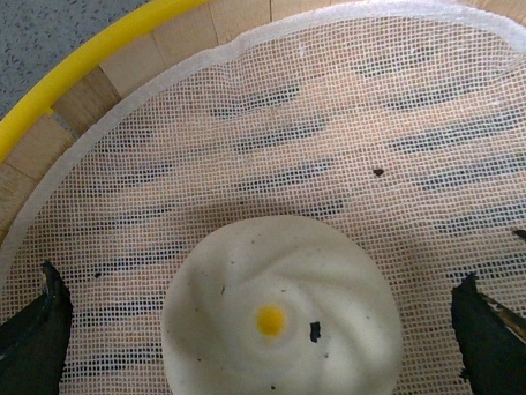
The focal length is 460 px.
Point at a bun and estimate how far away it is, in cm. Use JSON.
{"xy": [278, 355], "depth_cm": 9.3}
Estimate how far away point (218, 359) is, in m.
0.097
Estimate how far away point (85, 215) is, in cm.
14.2
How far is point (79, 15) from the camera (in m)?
0.209
